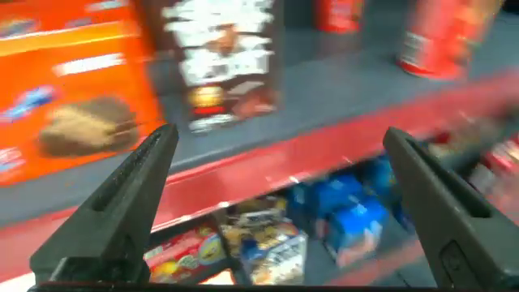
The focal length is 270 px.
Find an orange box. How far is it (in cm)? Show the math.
Location: (79, 113)
Endpoints: (51, 32), (84, 162)
Size in the image = √((84 − 51)² + (162 − 32)²) = 134 px
Actual size ≈ 10.6 cm
Depth = focal length × actual size / size in the image = 270 × 10.6 / 134 = 21.4 cm
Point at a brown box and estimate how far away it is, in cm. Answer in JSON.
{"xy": [219, 33], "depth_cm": 20.8}
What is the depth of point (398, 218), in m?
0.624
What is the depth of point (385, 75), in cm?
34.0
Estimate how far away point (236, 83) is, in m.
0.241
